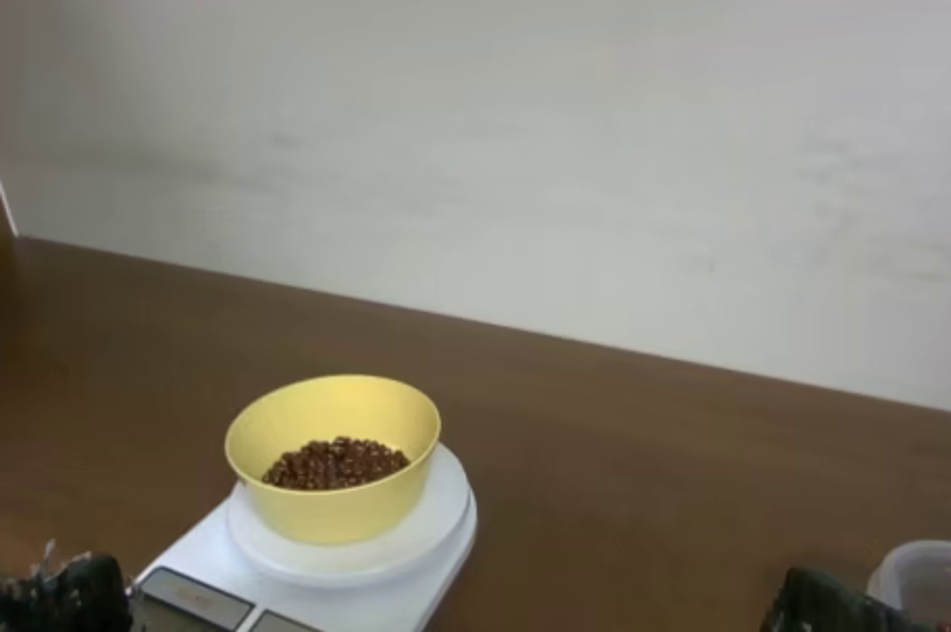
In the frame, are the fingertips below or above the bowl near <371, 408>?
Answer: below
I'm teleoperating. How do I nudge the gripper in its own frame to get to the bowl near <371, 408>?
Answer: left by 57 mm, down by 145 mm, forward by 306 mm
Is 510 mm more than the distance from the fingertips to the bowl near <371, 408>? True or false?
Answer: true
